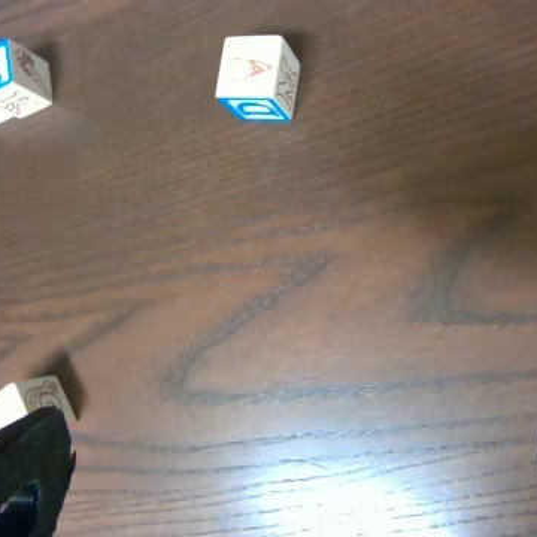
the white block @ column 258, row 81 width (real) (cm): 3.9
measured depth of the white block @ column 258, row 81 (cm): 22.3
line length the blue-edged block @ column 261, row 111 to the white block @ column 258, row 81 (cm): 1.7
